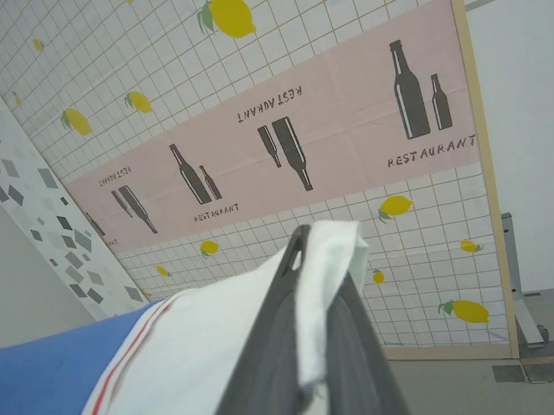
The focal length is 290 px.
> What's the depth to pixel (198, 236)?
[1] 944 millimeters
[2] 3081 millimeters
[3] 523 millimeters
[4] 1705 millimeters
[1] 944 millimeters
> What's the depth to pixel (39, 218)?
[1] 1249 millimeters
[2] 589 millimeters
[1] 1249 millimeters
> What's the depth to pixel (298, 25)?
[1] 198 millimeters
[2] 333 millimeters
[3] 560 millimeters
[3] 560 millimeters
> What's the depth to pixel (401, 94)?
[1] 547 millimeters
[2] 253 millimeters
[1] 547 millimeters
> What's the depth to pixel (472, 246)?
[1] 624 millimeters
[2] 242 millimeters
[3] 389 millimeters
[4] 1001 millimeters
[1] 624 millimeters
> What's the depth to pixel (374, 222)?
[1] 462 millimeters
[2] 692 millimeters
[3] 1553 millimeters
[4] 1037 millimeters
[2] 692 millimeters
